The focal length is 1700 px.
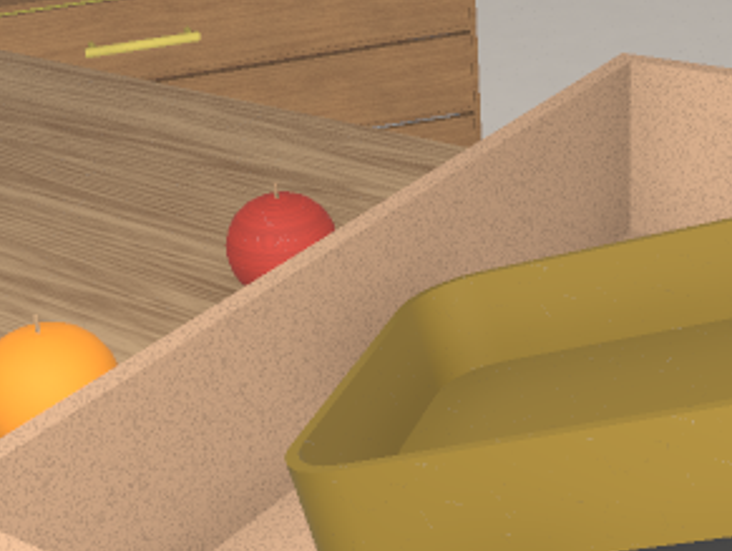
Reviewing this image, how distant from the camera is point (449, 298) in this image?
0.926 meters

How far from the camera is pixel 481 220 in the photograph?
3.198 feet

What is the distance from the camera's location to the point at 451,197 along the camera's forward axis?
943mm

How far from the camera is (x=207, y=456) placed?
814 mm

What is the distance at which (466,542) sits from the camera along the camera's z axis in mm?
701

